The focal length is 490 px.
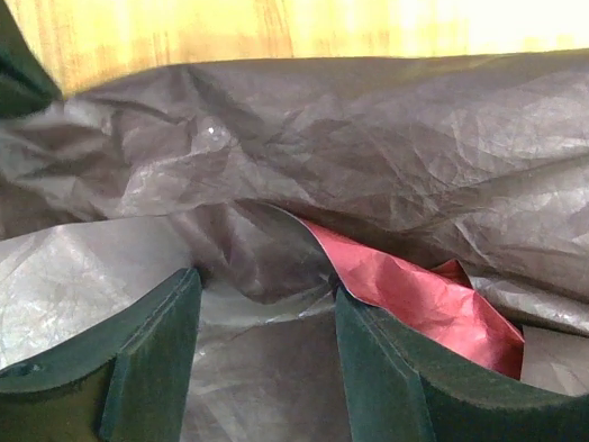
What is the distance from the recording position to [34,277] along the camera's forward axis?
168 millimetres

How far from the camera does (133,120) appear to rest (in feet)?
0.50

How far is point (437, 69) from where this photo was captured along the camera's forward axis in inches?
5.14

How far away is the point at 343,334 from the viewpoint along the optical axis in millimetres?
134

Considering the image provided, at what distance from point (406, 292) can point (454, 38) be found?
6.9cm

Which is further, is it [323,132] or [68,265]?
[68,265]

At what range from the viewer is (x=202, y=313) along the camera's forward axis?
157 mm

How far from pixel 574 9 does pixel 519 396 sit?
10.4 centimetres

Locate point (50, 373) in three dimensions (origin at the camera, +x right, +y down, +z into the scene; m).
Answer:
(-0.038, 0.024, 0.072)

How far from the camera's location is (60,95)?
15.7 cm

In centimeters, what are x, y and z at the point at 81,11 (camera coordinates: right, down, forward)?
(-7.0, -6.9, 15.6)

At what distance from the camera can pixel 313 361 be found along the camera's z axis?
0.16 m

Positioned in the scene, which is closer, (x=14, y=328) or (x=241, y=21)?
(x=241, y=21)

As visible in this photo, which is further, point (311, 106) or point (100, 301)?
point (100, 301)

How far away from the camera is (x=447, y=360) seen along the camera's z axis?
3.50 inches

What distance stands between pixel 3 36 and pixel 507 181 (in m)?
0.14

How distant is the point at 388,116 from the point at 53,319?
5.22 inches

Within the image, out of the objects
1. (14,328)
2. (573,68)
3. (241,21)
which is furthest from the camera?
(14,328)

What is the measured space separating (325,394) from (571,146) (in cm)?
10.0

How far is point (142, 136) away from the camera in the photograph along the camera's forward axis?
0.15 metres

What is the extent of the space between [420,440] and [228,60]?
0.12 m

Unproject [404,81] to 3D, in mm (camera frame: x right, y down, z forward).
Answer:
(29, -37, 132)

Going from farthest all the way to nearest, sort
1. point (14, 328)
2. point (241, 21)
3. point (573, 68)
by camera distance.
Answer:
point (14, 328)
point (241, 21)
point (573, 68)
